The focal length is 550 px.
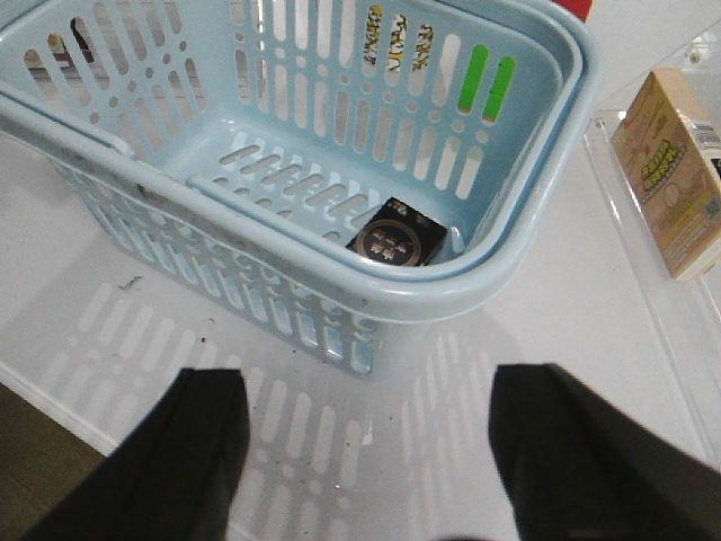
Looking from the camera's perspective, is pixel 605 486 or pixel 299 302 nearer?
pixel 605 486

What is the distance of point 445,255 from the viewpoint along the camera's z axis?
437 mm

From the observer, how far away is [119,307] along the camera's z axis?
1.337 ft

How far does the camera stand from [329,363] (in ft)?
1.268

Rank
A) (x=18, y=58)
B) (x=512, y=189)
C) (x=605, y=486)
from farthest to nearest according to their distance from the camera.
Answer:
(x=18, y=58) > (x=512, y=189) > (x=605, y=486)

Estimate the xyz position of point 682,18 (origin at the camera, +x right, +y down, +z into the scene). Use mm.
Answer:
(375, -275, 645)

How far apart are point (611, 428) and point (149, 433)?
7.2 centimetres

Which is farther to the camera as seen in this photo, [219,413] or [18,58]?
[18,58]

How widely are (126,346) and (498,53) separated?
31.6 centimetres

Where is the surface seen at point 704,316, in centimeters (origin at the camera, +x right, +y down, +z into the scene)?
(26.7, 4.5, 43.1)

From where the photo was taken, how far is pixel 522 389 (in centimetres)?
10.2

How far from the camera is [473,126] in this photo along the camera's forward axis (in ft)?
1.283

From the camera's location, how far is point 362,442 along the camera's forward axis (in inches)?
14.37

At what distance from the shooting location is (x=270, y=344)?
0.397 m

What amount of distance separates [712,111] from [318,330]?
356mm

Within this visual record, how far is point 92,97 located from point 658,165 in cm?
42.6

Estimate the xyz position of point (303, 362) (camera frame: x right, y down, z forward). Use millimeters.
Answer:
(-38, 74, 392)

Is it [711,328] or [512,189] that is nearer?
[512,189]

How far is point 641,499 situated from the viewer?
72 millimetres

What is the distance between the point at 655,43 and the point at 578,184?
0.245 metres

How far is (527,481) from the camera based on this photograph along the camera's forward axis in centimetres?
9.0

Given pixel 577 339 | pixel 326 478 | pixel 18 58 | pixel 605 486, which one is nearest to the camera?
pixel 605 486

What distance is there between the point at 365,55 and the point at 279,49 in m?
0.075
